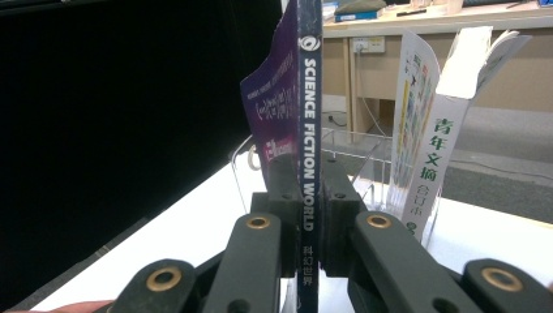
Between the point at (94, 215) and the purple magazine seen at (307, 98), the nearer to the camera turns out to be the purple magazine seen at (307, 98).
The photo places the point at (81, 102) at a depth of 40.1 inches.
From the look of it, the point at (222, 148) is 63.0 inches from the camera.
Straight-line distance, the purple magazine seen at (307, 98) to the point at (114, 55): 48.6 inches.
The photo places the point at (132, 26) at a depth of 43.6 inches.
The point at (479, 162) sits 60.0 inches from the camera.
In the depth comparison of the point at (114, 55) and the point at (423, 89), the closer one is the point at (423, 89).
